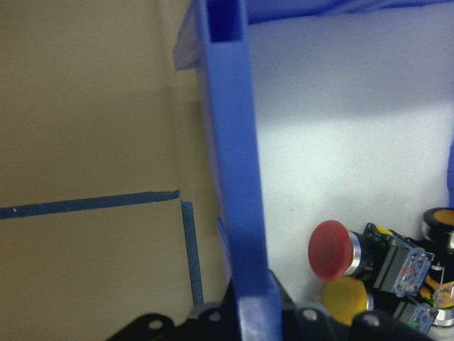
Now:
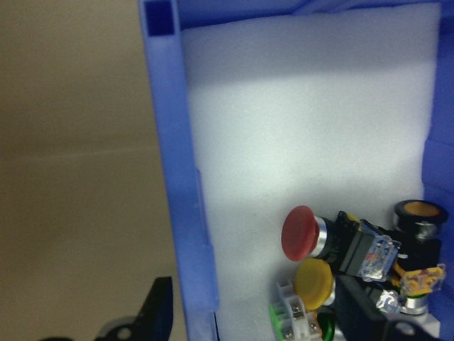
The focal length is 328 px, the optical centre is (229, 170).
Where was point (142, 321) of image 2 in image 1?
on the gripper
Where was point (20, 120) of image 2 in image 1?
out of view
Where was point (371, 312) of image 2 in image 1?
on the gripper
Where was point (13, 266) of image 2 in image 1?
out of view
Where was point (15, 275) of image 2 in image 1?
out of view
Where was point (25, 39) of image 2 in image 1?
out of view
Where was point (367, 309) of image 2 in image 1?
on the gripper
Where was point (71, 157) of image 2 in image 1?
out of view
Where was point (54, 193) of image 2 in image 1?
out of view
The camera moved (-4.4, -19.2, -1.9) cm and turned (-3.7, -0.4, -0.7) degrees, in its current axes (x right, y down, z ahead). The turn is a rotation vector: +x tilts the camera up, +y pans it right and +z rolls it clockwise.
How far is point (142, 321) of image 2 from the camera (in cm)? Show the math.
In image 1: it moves with the camera, so can't triangulate
Estimated depth ≈ 11.3 cm
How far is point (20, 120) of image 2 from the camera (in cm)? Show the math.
In image 1: out of view, so can't triangulate
Estimated depth ≈ 22.6 cm
